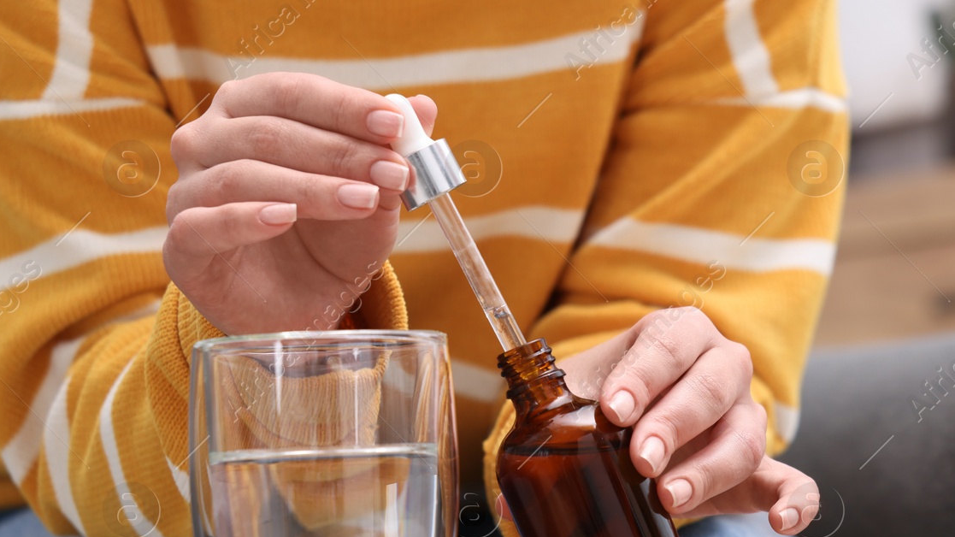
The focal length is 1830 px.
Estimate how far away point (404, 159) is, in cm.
60.7
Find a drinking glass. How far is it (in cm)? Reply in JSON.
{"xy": [325, 524], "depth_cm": 56.4}
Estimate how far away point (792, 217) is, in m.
0.875
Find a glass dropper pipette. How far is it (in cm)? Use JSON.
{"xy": [450, 216], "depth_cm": 63.3}
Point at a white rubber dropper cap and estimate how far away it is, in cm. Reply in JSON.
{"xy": [423, 157], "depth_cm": 60.7}
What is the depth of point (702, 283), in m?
0.851
